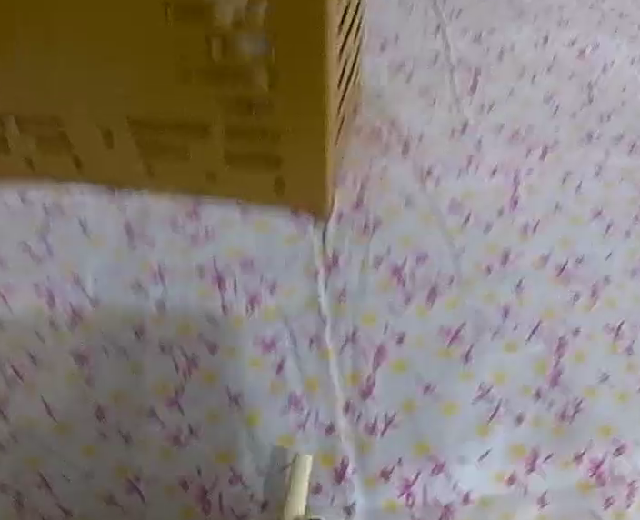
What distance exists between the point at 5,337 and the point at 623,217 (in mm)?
223

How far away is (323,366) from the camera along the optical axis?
6.18 inches

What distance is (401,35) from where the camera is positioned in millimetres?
248

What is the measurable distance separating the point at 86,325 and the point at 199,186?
6.0 cm

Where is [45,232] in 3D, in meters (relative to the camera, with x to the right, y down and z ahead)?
(-0.098, -0.014, 0.186)

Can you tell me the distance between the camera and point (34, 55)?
148mm

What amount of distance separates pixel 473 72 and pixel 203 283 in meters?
0.15

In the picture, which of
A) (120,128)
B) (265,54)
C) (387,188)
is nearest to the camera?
(265,54)

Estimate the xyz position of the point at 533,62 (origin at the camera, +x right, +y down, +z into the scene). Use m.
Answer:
(0.100, -0.098, 0.242)

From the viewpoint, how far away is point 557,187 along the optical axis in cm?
19.7

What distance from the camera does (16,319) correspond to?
0.17 meters

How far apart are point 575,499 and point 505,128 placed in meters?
0.14

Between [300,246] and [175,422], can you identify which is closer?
[175,422]

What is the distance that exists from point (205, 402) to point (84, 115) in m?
0.10

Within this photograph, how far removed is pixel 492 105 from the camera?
222 mm

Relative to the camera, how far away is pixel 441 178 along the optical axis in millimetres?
197

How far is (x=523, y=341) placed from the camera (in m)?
0.16

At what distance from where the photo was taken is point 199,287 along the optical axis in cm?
17.2

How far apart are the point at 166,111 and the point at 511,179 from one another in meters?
0.12

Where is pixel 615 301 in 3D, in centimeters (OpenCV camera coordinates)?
(10.0, 0.9, 17.1)

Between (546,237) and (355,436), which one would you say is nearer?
(355,436)

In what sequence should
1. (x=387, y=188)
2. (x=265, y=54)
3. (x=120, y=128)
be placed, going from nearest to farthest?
(x=265, y=54)
(x=120, y=128)
(x=387, y=188)

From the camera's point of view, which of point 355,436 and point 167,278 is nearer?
point 355,436
